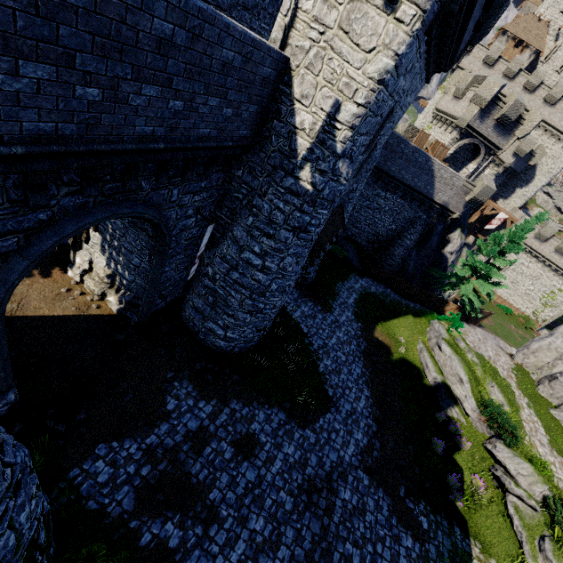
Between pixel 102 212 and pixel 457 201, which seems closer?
pixel 102 212

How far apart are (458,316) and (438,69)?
16030 mm

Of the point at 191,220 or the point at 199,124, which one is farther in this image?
the point at 191,220

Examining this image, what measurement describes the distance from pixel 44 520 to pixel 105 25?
33.3 ft

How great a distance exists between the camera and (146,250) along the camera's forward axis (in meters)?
10.5

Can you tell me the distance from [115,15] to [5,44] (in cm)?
149

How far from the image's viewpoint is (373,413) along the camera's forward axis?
15.1 m

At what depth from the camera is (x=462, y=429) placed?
16.4 m

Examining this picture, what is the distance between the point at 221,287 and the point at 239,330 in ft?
7.31

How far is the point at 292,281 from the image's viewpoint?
11.8 meters

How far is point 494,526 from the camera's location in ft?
42.4

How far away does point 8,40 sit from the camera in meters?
3.29

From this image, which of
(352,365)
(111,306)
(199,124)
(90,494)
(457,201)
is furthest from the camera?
(457,201)

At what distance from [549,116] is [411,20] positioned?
149 ft

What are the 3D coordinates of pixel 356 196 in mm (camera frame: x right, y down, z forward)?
(4602, -5264, 17598)

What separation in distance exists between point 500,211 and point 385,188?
81.6 ft

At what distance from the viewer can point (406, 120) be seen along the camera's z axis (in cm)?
7176

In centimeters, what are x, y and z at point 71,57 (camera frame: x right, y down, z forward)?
(-287, -306, 390)

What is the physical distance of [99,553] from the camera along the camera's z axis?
289 inches

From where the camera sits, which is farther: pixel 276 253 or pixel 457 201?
pixel 457 201

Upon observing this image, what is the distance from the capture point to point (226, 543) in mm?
8660

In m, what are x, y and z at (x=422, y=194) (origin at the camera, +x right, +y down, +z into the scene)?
(12.09, -7.50, 24.58)

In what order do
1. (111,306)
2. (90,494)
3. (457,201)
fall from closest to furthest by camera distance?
(90,494)
(111,306)
(457,201)
